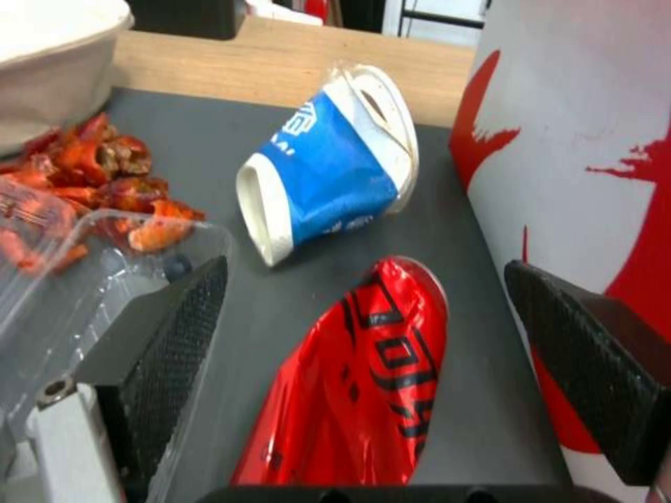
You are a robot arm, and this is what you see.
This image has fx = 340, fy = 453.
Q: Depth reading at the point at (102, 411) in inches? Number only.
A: 2.6
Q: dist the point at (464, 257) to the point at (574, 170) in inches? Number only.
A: 4.3
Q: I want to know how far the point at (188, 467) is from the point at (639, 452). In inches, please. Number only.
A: 6.9
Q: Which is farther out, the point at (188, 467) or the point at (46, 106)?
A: point at (46, 106)
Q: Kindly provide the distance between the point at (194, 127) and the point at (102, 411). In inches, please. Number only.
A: 12.7
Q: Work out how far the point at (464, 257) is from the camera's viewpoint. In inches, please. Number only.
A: 10.9
